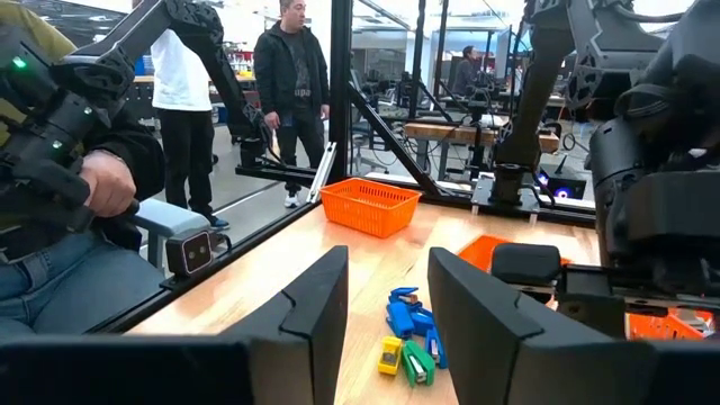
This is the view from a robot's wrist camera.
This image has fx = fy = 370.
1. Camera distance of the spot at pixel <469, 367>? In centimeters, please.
7.6 cm
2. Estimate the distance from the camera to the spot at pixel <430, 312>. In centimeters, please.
40.1 cm
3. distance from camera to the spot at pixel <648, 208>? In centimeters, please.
18.6 cm
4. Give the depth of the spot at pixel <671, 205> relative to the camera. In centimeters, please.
17.7 cm
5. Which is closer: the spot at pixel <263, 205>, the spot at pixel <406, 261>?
The spot at pixel <406, 261>
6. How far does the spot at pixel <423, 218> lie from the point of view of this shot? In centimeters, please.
69.5 cm
